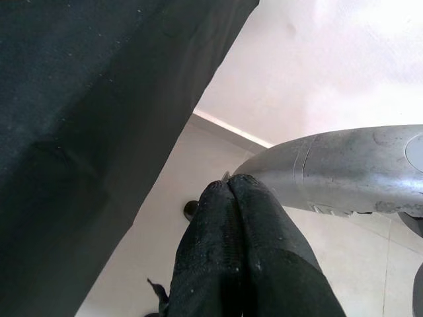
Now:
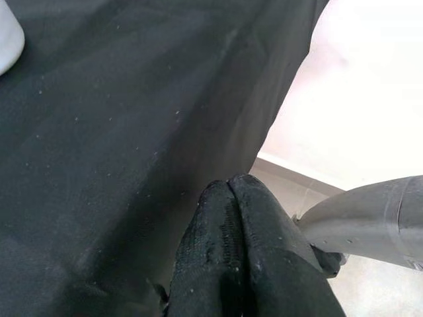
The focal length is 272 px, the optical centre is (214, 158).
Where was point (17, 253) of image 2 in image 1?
out of view
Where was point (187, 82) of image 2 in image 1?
out of view
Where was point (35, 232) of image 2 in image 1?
out of view
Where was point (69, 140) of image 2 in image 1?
out of view
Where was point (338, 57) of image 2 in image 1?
[285, 19]
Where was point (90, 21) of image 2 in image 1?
out of view
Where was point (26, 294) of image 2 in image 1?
out of view
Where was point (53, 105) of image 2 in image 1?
out of view
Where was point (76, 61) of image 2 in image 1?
out of view
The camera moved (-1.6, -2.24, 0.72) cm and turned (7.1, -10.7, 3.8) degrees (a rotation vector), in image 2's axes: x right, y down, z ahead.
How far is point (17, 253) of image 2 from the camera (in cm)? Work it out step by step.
Match in image 1: out of view, so can't triangulate
Estimated depth ≈ 8.6 cm
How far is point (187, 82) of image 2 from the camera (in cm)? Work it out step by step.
Match in image 1: out of view, so can't triangulate
Estimated depth ≈ 12.5 cm
